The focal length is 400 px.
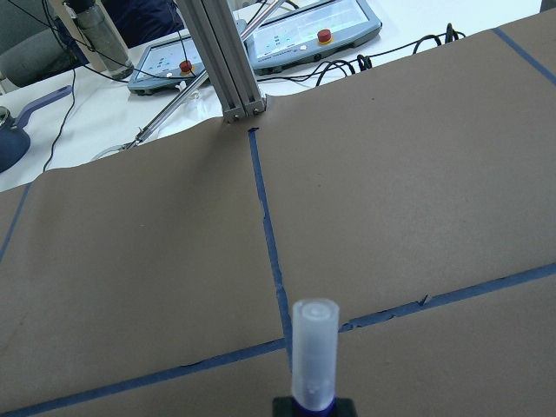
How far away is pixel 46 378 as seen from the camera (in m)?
0.427

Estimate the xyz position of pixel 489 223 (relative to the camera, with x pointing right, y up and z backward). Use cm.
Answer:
(21.2, -1.7, -40.4)

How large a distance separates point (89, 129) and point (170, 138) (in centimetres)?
41.7

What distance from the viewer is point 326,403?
0.138 meters

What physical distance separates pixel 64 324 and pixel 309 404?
1.397ft

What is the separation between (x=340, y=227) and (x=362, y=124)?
6.91 inches

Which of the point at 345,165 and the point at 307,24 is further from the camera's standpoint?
the point at 307,24

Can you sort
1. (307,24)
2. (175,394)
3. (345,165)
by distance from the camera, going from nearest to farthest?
(175,394) → (345,165) → (307,24)

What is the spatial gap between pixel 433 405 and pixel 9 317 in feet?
1.616

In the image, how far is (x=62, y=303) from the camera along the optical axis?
49.1 centimetres

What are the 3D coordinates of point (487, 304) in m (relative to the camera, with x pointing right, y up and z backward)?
(0.184, -0.086, -0.354)

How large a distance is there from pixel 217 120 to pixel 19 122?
59.5 centimetres

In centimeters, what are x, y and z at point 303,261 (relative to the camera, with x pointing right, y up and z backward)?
(2.7, -5.9, -43.5)

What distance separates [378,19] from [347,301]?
70.2cm

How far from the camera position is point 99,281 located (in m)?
0.497

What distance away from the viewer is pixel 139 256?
50.6cm

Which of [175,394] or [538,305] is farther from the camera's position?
[175,394]

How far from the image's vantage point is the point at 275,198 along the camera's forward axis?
19.94 inches

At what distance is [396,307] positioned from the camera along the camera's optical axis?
37.4 cm

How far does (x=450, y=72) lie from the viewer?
1.881ft

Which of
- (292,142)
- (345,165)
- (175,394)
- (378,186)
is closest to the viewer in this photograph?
(175,394)

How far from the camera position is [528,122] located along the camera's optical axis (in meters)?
0.475
